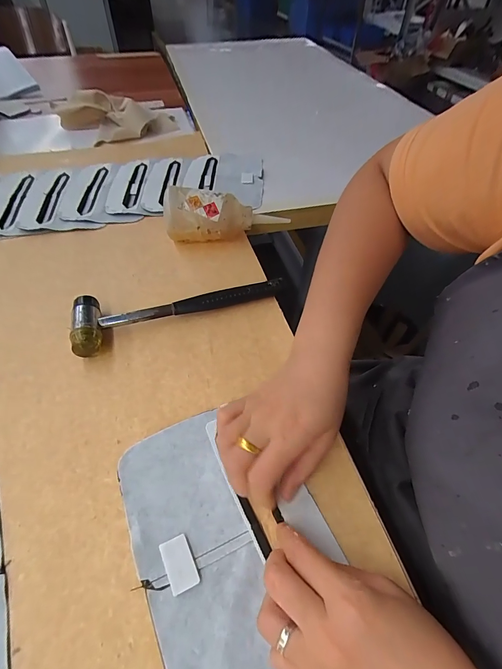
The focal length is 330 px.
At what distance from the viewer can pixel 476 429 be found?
182 mm

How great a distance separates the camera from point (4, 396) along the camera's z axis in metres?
0.300

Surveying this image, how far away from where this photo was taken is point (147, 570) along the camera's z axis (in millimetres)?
209

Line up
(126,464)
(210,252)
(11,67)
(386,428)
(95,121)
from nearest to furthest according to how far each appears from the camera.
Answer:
1. (126,464)
2. (386,428)
3. (210,252)
4. (95,121)
5. (11,67)

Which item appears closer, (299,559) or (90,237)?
(299,559)

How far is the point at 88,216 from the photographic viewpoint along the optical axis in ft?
1.619

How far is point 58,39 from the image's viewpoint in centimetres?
139.0

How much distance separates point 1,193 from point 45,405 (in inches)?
16.54

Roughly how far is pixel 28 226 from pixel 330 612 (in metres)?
0.563

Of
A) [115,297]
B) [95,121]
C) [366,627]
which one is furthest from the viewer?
[95,121]

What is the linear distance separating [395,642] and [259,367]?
0.219m

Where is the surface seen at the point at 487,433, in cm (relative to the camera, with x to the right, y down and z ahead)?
(12.9, 5.5, 17.7)

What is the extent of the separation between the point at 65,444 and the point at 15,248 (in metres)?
0.322

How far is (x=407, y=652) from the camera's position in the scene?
0.148m

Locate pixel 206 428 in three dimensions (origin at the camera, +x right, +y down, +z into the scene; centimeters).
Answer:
(-3.9, 8.3, 27.9)

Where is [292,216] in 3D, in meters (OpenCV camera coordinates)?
(0.063, -0.180, 0.520)

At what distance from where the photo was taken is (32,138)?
73.8 cm

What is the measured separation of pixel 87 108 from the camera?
0.716 metres

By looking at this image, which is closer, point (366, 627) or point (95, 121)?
point (366, 627)

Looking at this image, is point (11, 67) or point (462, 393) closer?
point (462, 393)

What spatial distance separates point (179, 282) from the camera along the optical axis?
411mm

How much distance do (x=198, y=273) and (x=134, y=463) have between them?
0.246m

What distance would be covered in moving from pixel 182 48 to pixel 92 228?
3.174 ft
